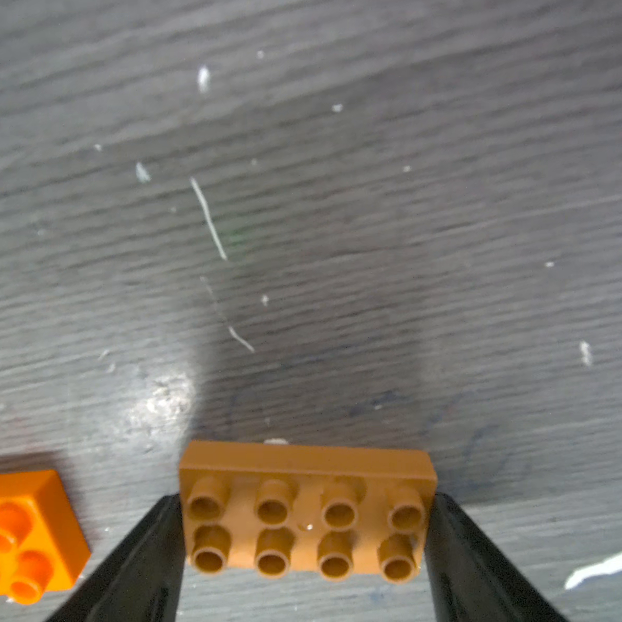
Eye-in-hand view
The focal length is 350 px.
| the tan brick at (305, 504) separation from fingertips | 0.010m |
